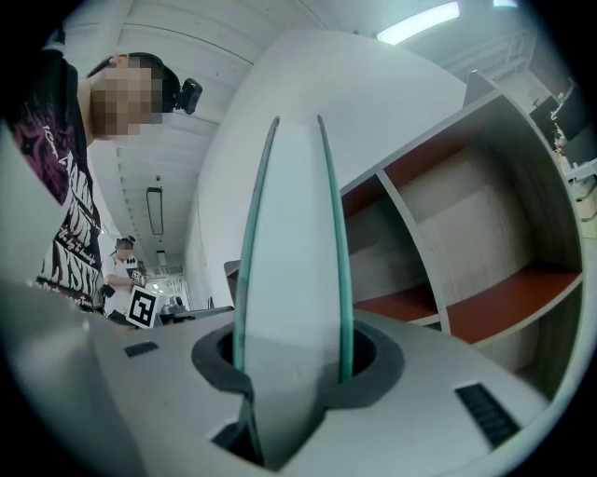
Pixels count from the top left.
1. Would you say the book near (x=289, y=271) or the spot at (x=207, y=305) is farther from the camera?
The spot at (x=207, y=305)
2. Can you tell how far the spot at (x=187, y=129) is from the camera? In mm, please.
1062 mm
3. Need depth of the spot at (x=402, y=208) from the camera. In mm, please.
150 mm
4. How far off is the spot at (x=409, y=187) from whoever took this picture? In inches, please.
9.2 in
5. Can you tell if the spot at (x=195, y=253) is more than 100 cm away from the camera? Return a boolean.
True
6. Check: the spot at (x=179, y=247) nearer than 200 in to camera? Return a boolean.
True
